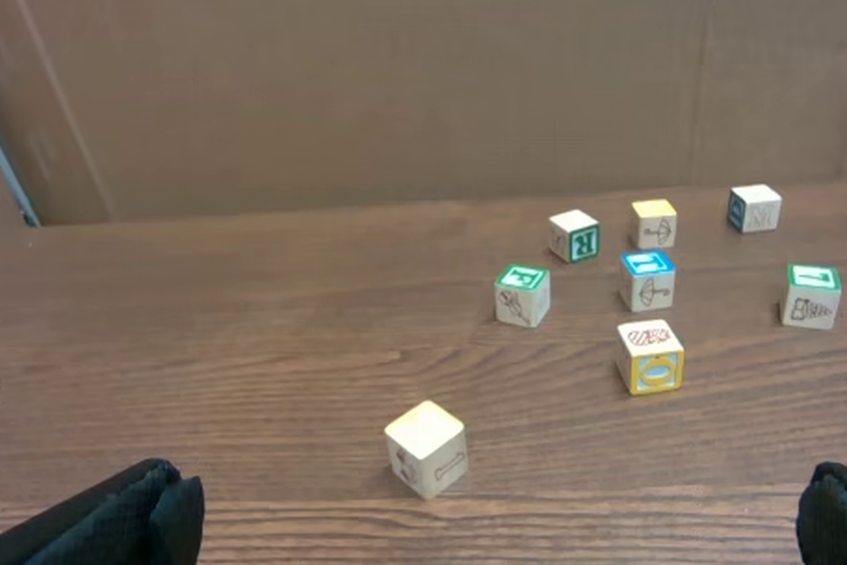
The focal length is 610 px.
<question>To reach the cream cube near (426, 435), does the green-faced cube near (814, 281) need to go left or right, judging by the image?</question>
<answer>Left</answer>
<question>With respect to the cream cube near (426, 435), does the blue-and-white cube near (649, 270) appear down or up in the frame?</question>
<answer>Up</answer>
<question>Which way along the image's horizontal axis does the blue-and-white cube near (649, 270) need to go to meet the green-faced cube near (814, 281)? Reply with left or right.</question>
<answer>Right</answer>
<question>Is the blue-and-white cube near (649, 270) too wide to go between the gripper's fingers at their full opening of 2 centimeters? True or false?</question>
<answer>True</answer>
